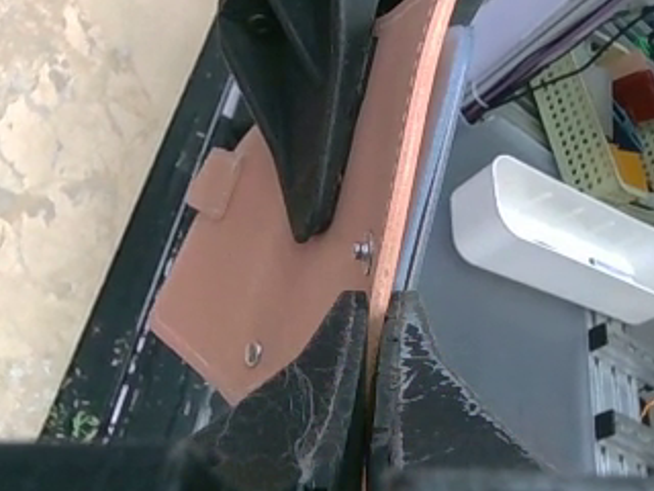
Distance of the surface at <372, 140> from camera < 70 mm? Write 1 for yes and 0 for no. 0
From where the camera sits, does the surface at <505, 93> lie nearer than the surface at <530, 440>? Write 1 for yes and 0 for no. 0
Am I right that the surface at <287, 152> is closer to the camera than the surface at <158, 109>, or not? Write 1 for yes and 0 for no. 1
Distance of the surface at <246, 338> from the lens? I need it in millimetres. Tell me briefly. Depth: 191 mm.
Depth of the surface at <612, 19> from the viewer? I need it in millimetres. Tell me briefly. Looks like 860 mm.
